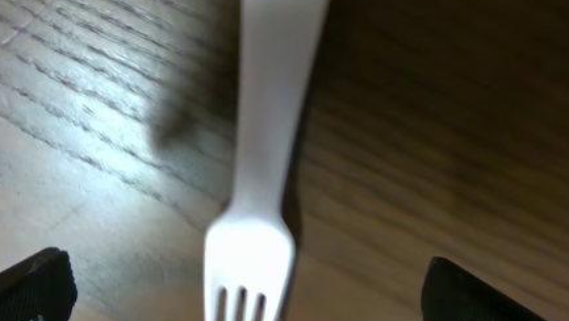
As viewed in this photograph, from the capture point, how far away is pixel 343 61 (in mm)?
104

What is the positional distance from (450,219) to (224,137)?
67mm

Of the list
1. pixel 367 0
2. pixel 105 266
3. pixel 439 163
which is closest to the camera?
pixel 367 0

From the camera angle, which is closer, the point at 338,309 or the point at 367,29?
the point at 367,29

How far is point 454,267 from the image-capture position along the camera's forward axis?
89mm

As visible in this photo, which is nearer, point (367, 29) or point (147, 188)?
point (367, 29)

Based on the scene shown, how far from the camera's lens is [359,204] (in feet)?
0.407

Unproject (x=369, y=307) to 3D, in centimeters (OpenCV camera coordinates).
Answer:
(2.7, 4.7, 14.3)

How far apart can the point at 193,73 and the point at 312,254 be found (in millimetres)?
65

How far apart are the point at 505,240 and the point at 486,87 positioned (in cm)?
4.8

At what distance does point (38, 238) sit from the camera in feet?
0.437

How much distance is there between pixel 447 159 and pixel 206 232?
71 mm

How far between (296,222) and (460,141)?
0.163 ft

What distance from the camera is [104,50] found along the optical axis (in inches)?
4.07

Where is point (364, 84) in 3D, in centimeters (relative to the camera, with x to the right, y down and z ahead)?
(2.0, -1.9, 10.7)

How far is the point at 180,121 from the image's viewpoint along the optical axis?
0.113 meters

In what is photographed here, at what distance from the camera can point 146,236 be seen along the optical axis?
131mm

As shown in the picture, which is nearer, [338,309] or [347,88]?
[347,88]

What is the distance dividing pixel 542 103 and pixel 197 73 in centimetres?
8.5

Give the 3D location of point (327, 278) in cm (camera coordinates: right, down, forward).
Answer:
(1.3, 3.6, 13.7)

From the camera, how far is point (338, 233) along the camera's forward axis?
0.423 feet

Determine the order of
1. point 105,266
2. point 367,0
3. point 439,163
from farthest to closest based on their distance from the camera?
point 105,266, point 439,163, point 367,0

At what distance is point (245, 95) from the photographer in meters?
0.107
